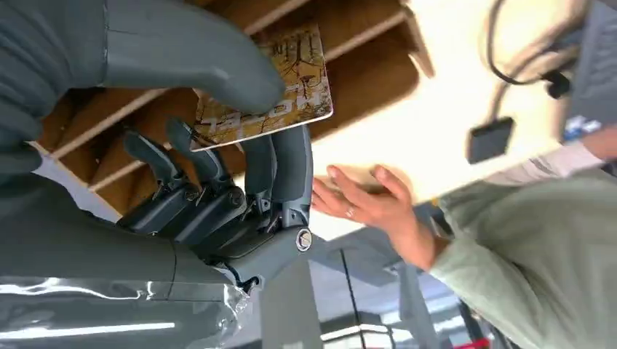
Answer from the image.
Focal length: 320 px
the surface at (596, 298) to the surface at (459, 276) straight line - 24 cm
the surface at (544, 257) z-depth - 61 cm
camera-to-surface at (596, 298) distance - 54 cm
range the surface at (342, 139) to the surface at (502, 292) - 40 cm
which farther the surface at (342, 139) vs the surface at (502, 292) - The surface at (502, 292)
the surface at (508, 312) depth (from camera) - 54 cm
